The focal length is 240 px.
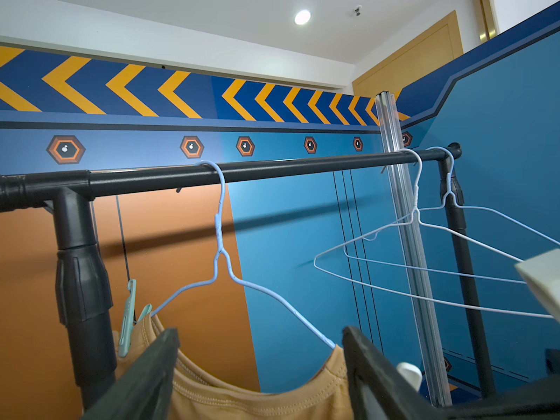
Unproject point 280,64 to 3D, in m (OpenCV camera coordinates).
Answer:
(-0.004, -1.318, 2.261)

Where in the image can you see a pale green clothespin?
[127, 316]

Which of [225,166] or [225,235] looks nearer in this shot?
[225,166]

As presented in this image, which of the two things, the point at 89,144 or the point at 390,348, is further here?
the point at 390,348

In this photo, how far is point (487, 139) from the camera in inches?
24.89

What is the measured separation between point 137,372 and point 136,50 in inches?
84.18

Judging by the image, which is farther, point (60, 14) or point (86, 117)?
point (60, 14)

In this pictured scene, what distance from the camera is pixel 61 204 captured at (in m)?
0.159

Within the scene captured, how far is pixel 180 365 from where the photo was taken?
0.232 m

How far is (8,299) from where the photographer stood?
11.46 inches

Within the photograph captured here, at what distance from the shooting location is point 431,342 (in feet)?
2.609

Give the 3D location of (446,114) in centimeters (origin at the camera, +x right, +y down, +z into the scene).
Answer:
(46.2, -25.2, 69.4)

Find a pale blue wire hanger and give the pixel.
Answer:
(219, 233)

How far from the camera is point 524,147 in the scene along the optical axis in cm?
58.3

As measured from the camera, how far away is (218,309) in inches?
17.86

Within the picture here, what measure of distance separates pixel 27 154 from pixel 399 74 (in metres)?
2.803

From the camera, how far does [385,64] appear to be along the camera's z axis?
2.466 metres

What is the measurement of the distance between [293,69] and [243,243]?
7.557 ft

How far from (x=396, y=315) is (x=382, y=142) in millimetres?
527
